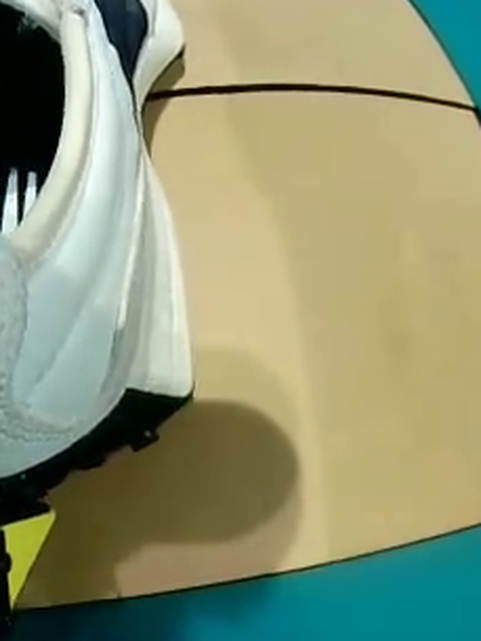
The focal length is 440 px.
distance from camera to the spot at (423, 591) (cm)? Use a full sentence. The spot at (423, 591) sits 10.7 cm from the camera.
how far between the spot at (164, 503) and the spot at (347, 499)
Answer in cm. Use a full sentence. The real-world distance between the spot at (164, 503) and the spot at (347, 499) is approximately 6.8 cm.
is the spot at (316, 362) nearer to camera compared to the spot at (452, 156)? Yes
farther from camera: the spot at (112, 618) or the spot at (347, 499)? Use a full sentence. Checking the spot at (112, 618) against the spot at (347, 499), the farther from the camera turns out to be the spot at (347, 499).
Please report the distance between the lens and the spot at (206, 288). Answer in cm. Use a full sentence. The depth at the spot at (206, 288) is 16.5 cm.
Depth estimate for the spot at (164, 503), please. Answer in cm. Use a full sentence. The estimated depth of the spot at (164, 503) from the camera is 14.5 cm.
